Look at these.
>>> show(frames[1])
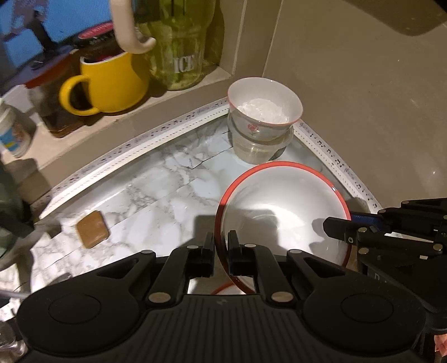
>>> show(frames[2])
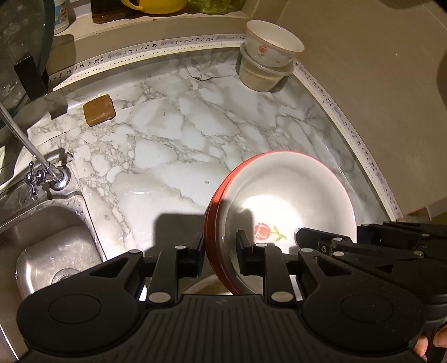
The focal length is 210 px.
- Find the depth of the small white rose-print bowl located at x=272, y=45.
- 27.5 cm
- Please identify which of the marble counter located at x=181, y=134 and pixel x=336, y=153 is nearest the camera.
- the marble counter located at x=181, y=134
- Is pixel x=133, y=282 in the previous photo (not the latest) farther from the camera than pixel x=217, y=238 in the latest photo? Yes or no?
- no
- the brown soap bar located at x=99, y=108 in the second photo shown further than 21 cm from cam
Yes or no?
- yes
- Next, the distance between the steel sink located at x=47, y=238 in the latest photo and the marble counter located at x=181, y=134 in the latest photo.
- 34.6 cm
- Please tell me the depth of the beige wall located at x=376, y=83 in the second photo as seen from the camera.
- 25.1 cm
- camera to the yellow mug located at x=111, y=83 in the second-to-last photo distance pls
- 20.3 cm
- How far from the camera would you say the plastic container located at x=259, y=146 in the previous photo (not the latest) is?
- 31.4 cm
